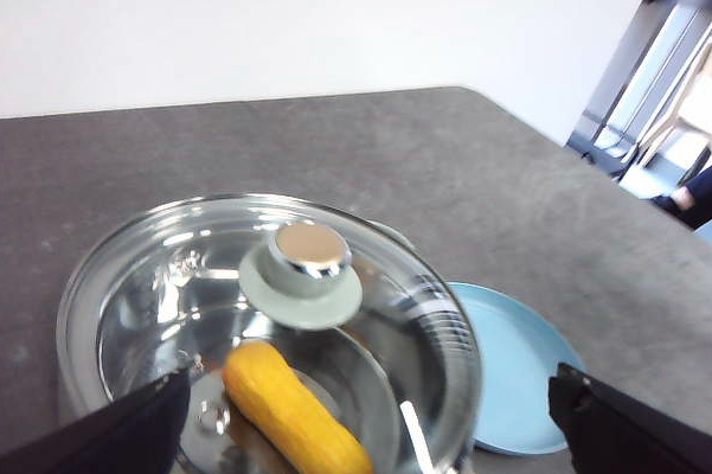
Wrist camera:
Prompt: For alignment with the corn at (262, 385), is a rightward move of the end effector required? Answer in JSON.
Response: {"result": false}

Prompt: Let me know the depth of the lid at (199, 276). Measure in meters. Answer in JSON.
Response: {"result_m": 0.358}

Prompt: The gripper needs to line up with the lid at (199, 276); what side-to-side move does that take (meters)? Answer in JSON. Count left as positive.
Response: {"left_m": 0.116}

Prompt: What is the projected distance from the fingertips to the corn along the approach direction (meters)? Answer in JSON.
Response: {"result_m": 0.197}

